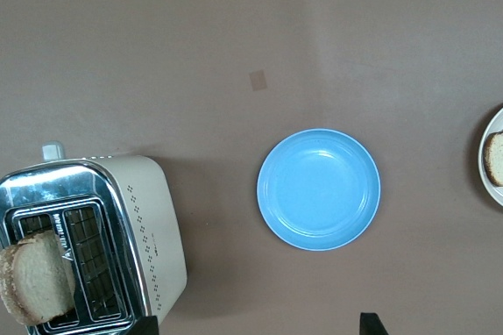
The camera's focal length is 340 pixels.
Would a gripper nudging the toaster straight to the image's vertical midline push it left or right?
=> right
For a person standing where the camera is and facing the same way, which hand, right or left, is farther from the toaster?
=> right
